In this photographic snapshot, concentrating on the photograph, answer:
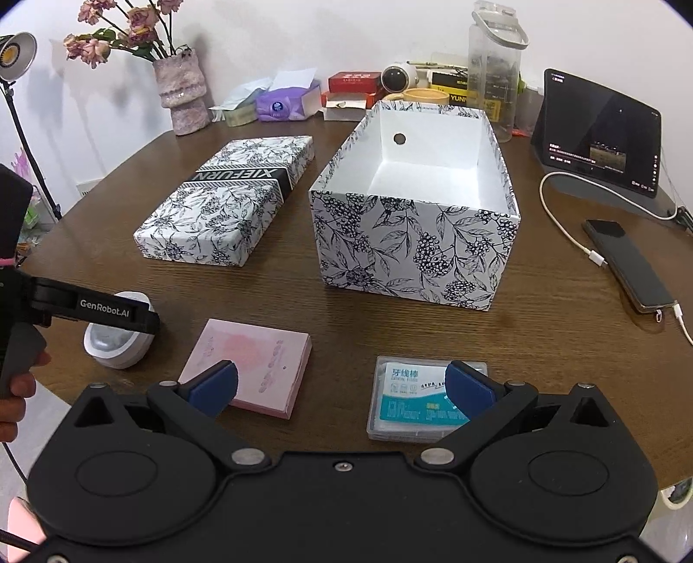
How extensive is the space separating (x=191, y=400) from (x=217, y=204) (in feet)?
1.036

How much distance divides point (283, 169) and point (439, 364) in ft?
1.039

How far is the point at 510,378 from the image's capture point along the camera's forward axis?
22.4 centimetres

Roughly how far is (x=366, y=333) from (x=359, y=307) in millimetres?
28

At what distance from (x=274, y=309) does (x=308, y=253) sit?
76mm

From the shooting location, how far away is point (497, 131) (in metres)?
0.492

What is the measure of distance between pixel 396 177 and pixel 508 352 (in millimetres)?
275

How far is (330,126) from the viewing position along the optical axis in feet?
1.975

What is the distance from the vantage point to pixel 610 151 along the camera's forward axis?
38.4 centimetres

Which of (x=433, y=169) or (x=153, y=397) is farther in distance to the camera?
(x=433, y=169)

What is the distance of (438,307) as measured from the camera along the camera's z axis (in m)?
0.274

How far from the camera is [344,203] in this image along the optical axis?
220 millimetres

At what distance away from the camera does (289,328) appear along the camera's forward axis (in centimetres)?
27.1

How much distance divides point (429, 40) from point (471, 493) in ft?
2.570

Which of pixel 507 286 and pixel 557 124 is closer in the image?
pixel 507 286

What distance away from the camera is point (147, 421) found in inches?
2.86

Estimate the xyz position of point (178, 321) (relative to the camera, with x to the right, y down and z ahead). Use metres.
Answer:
(-0.169, 0.032, 0.283)

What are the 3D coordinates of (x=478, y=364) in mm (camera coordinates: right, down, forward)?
(93, 54, 218)

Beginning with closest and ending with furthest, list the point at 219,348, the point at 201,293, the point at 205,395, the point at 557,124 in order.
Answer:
the point at 205,395 → the point at 219,348 → the point at 201,293 → the point at 557,124

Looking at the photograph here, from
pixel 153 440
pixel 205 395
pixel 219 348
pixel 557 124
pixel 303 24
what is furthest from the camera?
pixel 303 24

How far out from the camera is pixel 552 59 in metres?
0.484

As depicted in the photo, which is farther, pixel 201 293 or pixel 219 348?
pixel 201 293

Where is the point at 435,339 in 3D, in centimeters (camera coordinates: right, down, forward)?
(6.9, 4.0, 25.3)
